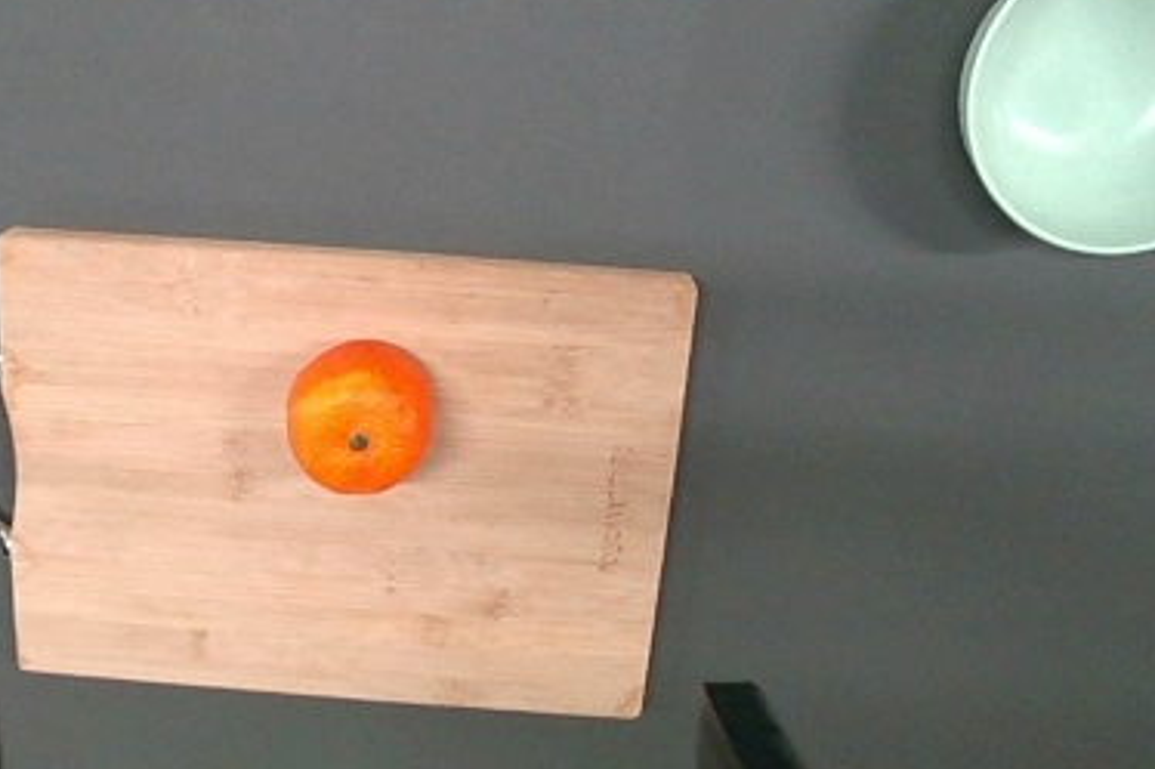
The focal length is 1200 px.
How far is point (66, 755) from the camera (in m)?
0.655
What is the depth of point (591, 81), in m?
0.541
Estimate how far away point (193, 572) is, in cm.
60.8
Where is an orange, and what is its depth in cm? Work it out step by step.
Position in the image: (362, 393)
Opposite edges: (361, 341), (361, 492)
Span in pixels = 492 - 341 = 151 px
True span ≈ 6.8 cm
Distance = focal length · true span / span in pixels = 1200 · 6.8 / 151 = 54.0 cm
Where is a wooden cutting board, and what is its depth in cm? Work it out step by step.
Position in the image: (177, 554)
Opposite edges: (17, 451), (667, 496)
Span in pixels = √((667 - 17)² + (496 - 451)²) = 652 px
True span ≈ 32.1 cm
Distance = focal length · true span / span in pixels = 1200 · 32.1 / 652 = 59.1 cm
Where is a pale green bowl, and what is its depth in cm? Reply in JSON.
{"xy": [1138, 69], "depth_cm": 51.9}
